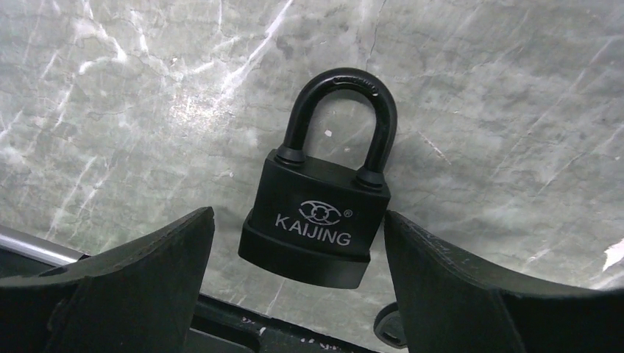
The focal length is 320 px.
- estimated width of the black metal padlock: 5.1cm
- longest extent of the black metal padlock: 8.7cm
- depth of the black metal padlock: 12.4cm
